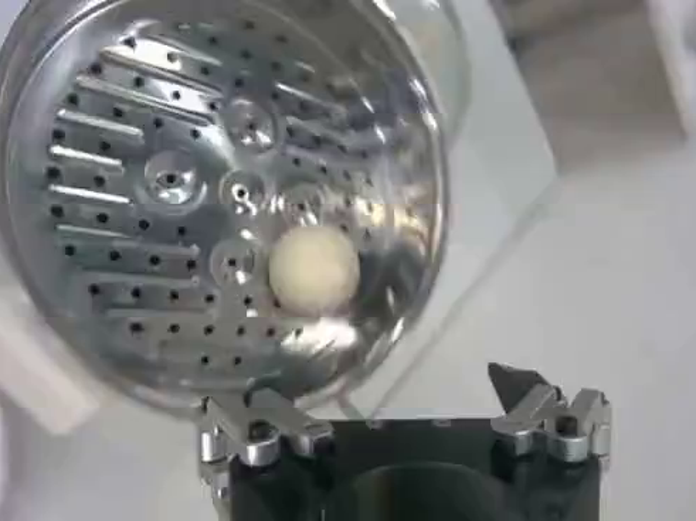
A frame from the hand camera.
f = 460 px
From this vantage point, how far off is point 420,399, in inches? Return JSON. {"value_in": 24.4}
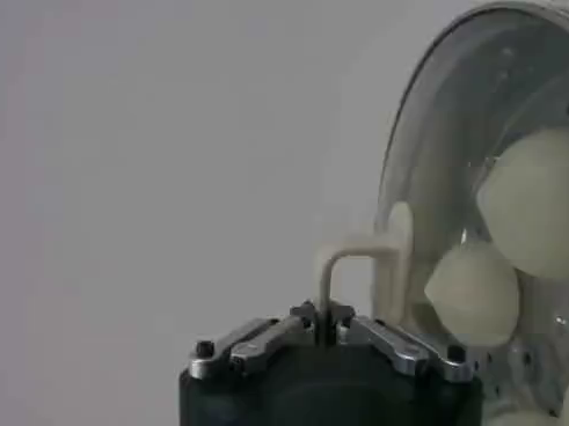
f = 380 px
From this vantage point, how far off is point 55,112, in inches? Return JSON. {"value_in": 19.8}
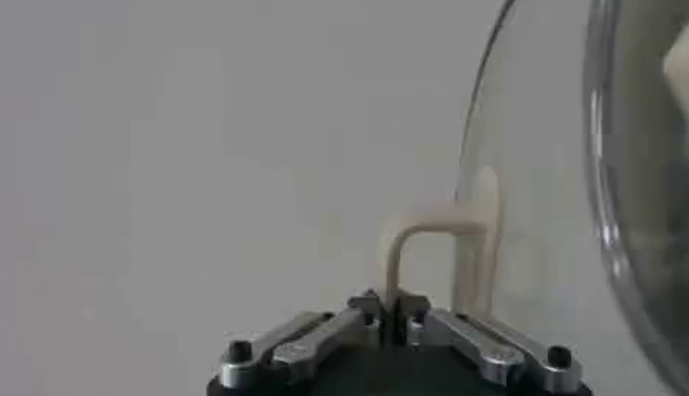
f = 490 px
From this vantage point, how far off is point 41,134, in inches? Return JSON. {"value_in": 22.9}
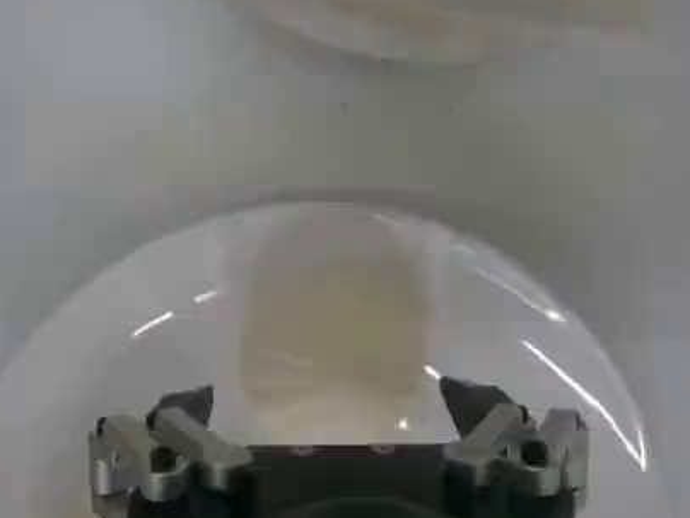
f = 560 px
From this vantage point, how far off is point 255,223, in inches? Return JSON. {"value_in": 9.0}
